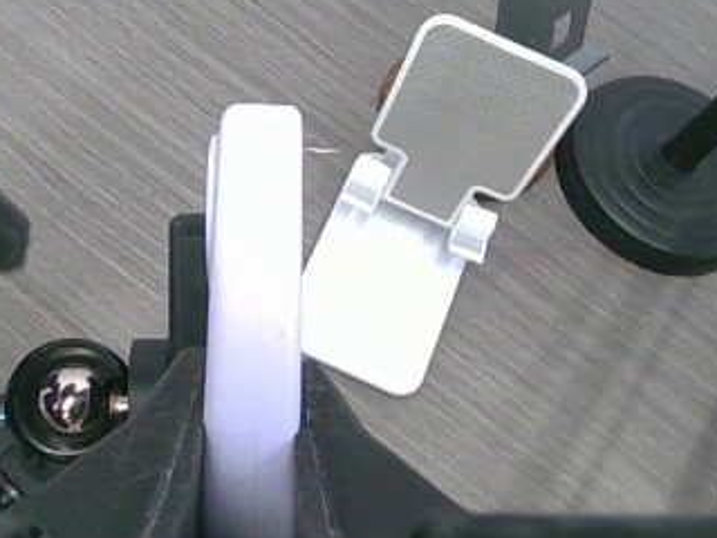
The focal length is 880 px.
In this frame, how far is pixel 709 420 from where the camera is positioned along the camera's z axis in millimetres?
417

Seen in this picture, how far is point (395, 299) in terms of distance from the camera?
0.394 meters

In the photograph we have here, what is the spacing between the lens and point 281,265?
113mm

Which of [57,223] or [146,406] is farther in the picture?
[57,223]

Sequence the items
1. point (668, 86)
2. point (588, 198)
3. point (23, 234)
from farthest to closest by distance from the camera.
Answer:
point (668, 86) > point (588, 198) > point (23, 234)

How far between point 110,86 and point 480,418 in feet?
0.754

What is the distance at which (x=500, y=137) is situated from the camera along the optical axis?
0.345 meters

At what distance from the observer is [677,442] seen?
408mm

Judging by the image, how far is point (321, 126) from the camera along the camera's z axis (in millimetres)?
432

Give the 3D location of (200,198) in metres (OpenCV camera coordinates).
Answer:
(-0.073, -0.032, 0.398)

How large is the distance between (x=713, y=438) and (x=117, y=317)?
27.2cm

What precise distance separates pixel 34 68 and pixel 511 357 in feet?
0.855

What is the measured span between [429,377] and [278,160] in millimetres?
279

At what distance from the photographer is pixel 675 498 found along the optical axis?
39.5 cm

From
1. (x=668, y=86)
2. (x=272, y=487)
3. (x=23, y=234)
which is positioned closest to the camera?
(x=272, y=487)

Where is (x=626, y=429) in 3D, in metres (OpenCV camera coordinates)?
(0.118, 0.071, 0.404)

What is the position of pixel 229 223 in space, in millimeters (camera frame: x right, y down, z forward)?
(-17, -6, 115)

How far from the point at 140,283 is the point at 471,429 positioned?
0.156 metres

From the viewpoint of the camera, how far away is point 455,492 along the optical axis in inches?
14.60

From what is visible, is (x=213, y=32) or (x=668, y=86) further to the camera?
(x=668, y=86)

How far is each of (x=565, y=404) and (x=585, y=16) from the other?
174 mm

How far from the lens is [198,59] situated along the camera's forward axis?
1.412 feet
